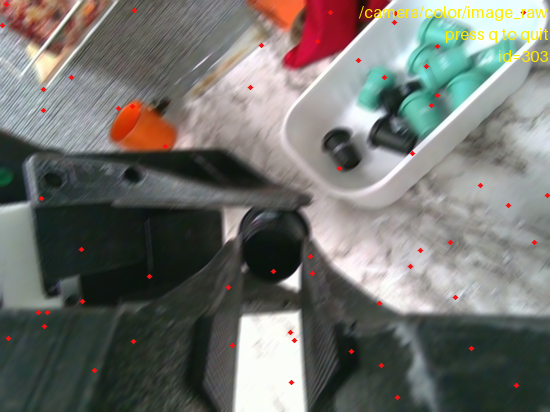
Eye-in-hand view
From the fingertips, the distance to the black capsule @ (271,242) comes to 11 mm.
